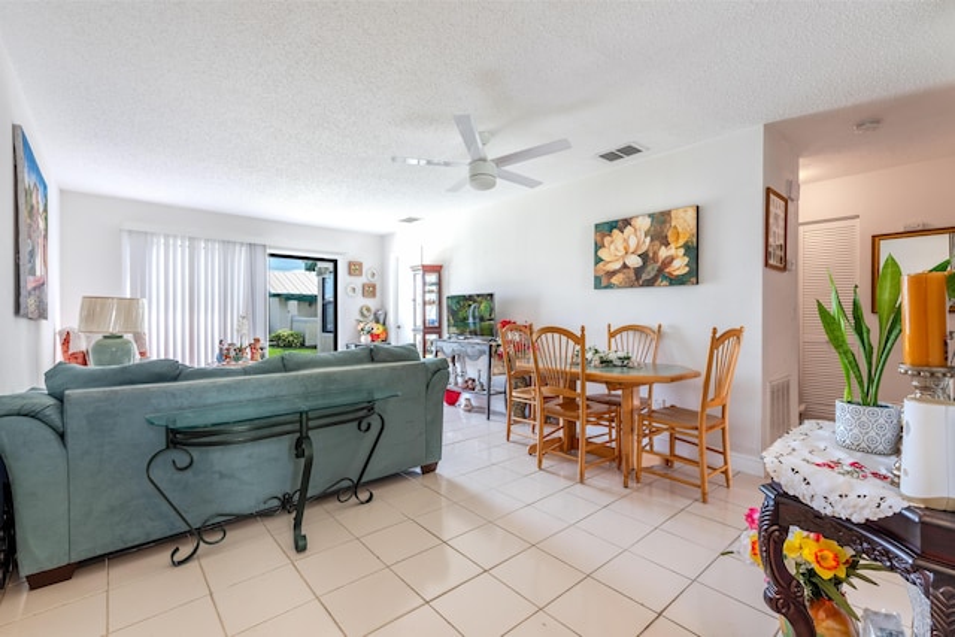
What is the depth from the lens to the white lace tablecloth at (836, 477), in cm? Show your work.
Opposite edges: (776, 440), (901, 510)
Physical size parallel to the image plane ≈ 33.5 cm
Size in pixels = √((901 − 776)² + (510 − 440)²) = 143 px
Focal length ≈ 420 px
Distance from the camera = focal length × physical size ÷ size in pixels = 420 × 33.5 ÷ 143 = 98.4 cm
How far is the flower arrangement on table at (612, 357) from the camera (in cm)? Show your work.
Opposite edges: (586, 356), (632, 357)
Physical size parallel to the image plane ≈ 33.9 cm
Size in pixels = √((632 − 586)² + (357 − 356)²) = 46 px
Distance from the camera = focal length × physical size ÷ size in pixels = 420 × 33.9 ÷ 46 = 309.5 cm
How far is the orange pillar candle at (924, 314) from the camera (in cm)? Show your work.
Opposite edges: (924, 271), (924, 368)
Physical size parallel to the image plane ≈ 21.0 cm
Size in pixels = 368 − 271 = 97 px
Distance from the camera = focal length × physical size ÷ size in pixels = 420 × 21.0 ÷ 97 = 90.9 cm
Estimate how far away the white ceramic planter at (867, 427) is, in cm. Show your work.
Opposite edges: (834, 427), (901, 427)
Physical size parallel to the image plane ≈ 17.6 cm
Size in pixels = 901 − 834 = 67 px
Distance from the camera = focal length × physical size ÷ size in pixels = 420 × 17.6 ÷ 67 = 110.3 cm
